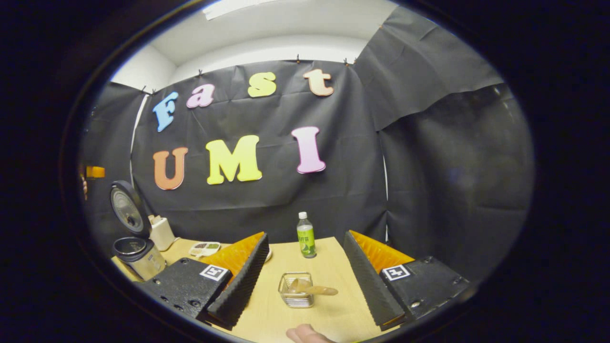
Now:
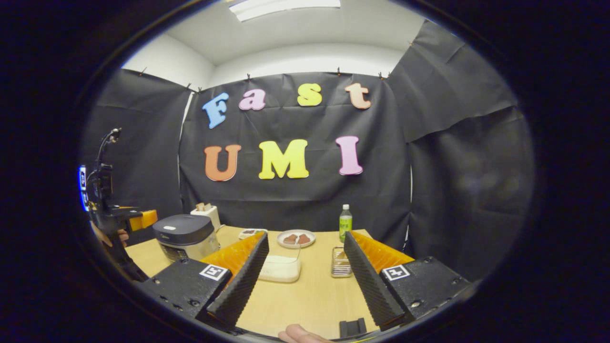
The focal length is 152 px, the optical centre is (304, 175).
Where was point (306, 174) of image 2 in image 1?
[258, 175]
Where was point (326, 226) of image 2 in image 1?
[288, 236]
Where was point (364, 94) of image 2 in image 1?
[325, 80]
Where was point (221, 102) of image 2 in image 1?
[170, 102]
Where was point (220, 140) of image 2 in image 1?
[168, 143]
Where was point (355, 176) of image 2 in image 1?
[317, 174]
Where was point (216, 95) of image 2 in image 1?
[166, 95]
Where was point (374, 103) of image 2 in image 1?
[337, 90]
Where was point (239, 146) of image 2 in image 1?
[186, 149]
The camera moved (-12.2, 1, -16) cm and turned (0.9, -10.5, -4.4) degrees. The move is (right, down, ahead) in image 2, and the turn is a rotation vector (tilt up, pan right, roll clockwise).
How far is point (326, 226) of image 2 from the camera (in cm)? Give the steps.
Same point in image 1: (288, 236)
Lens distortion: too large to triangulate
Depth by eye ~ 100.8 cm
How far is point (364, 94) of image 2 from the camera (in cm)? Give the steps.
Same point in image 1: (325, 80)
Lens distortion: too large to triangulate
Depth by eye ~ 107.1 cm
